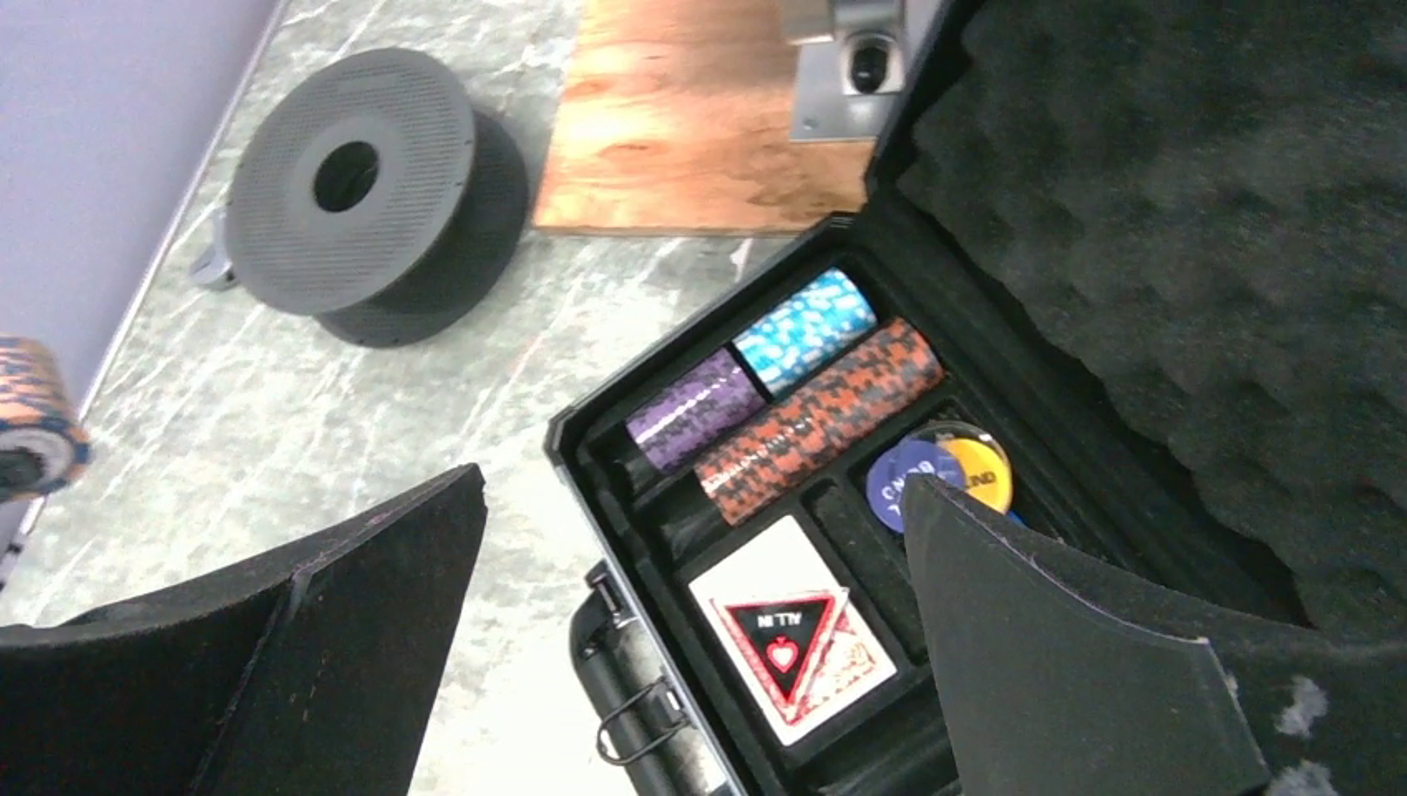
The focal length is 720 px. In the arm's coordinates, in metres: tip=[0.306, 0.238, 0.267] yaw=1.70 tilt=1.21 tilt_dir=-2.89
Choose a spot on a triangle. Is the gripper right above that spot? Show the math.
Triangle: at (793, 637)
Going straight down, the gripper lands at: (847, 571)
Error right in the image ≈ -0.026 m
Error up in the image ≈ -0.032 m
Image right, in the arm's axes = (cos(yaw), sin(yaw)) = (cos(1.70), sin(1.70)) = (-0.129, 0.992)
Image up, in the arm's axes = (-sin(yaw), cos(yaw)) = (-0.992, -0.129)
Move = error right · image right + error up · image up = -0.026 · (-0.129, 0.992) + (-0.032) · (-0.992, -0.129) = (0.035, -0.022) m
Target = tip + move = (0.306, 0.238) + (0.035, -0.022) = (0.341, 0.216) m
Length of the move = √(0.035² + (-0.022)²) = 0.041 m
Lined up (within 0.02 m)? 0.041 ≥ 0.02, so no
